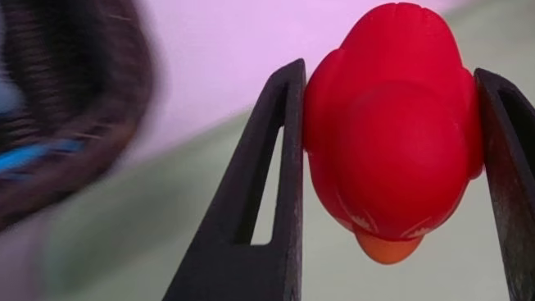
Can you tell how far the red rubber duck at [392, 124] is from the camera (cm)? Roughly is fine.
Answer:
8
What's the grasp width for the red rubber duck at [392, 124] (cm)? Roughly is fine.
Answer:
4
